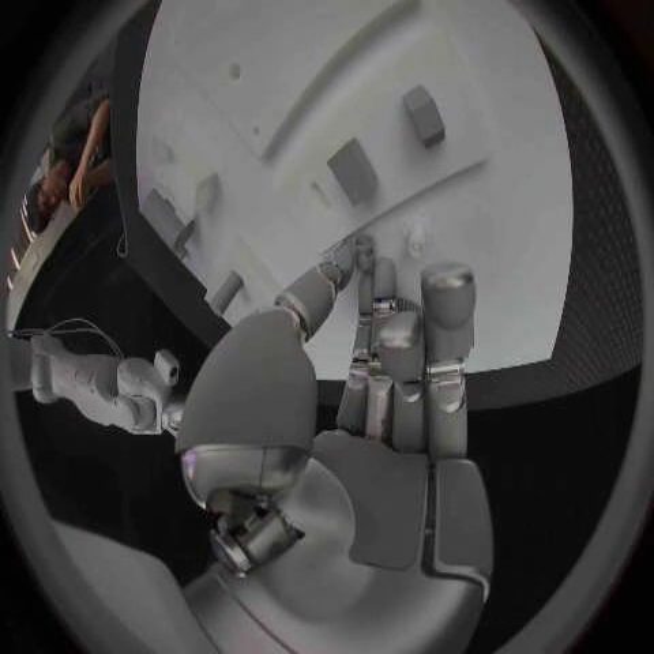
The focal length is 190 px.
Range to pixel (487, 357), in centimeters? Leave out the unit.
14.1
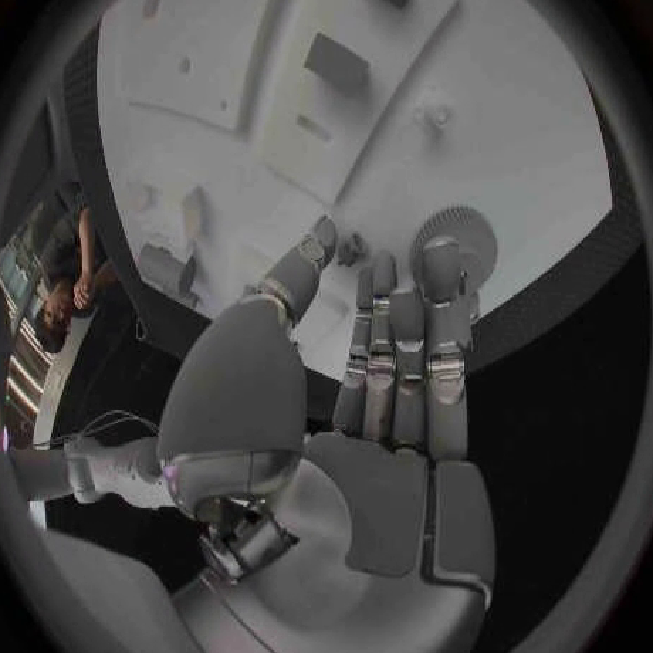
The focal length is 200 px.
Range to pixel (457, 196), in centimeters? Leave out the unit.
9.2
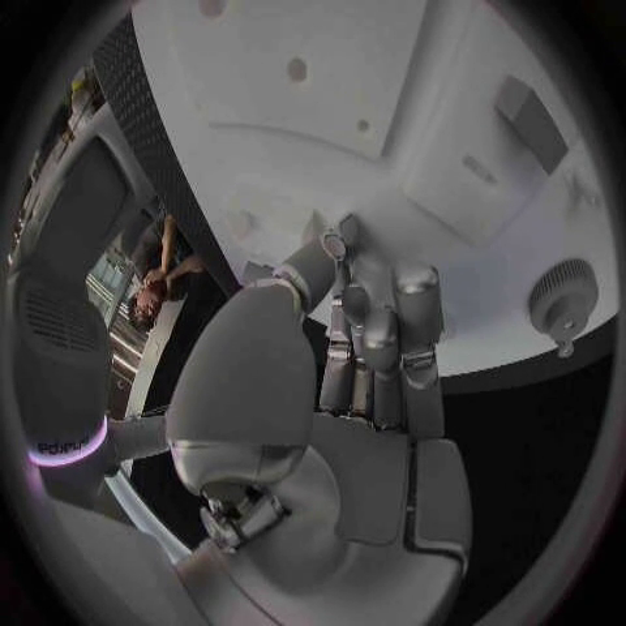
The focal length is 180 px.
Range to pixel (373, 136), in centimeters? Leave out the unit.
5.8
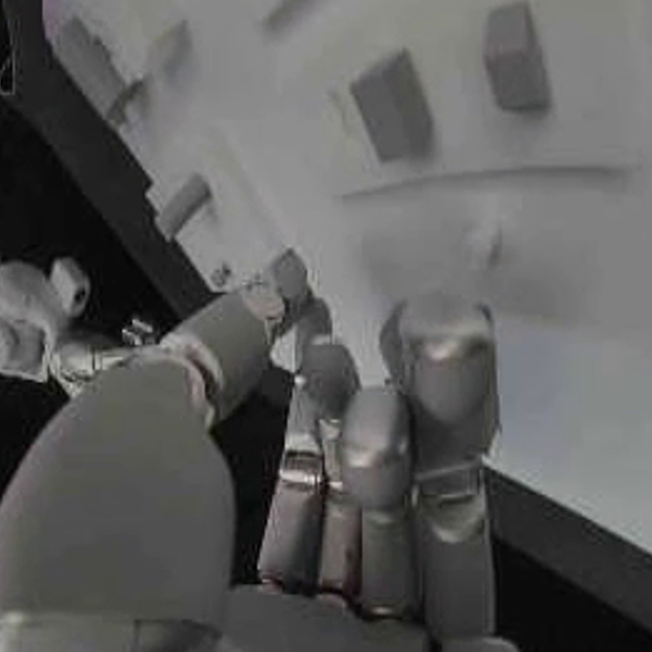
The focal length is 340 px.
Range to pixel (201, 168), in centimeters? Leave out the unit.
20.3
